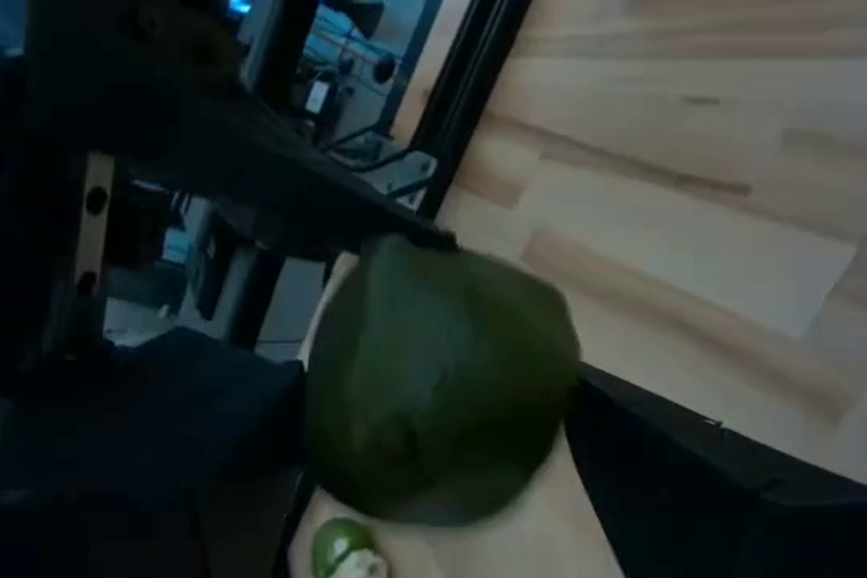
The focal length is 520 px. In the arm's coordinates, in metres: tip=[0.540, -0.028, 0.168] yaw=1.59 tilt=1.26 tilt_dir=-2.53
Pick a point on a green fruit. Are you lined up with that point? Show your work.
Green fruit: at (447, 354)
Spot straight below the gripper: (441, 381)
Gap right in the picture ≈ 0.019 m
Gap up in the picture ≈ -0.004 m
Picture right, in the arm's axes = (cos(yaw), sin(yaw)) = (cos(1.59), sin(1.59)) = (-0.019, 1.000)
Picture up, in the arm's axes = (-sin(yaw), cos(yaw)) = (-1.000, -0.019)
Move = gap right × picture right + gap up × picture up = 0.019 × (-0.019, 1.000) + (-0.004) × (-1.000, -0.019) = (0.004, 0.019) m
Goal = tip + move = (0.540, -0.028) + (0.004, 0.019) = (0.544, -0.009) m
Distance to move = √(0.004² + 0.019²) = 0.019 m
Lined up (within 0.02 m)? 0.019 < 0.02, so yes
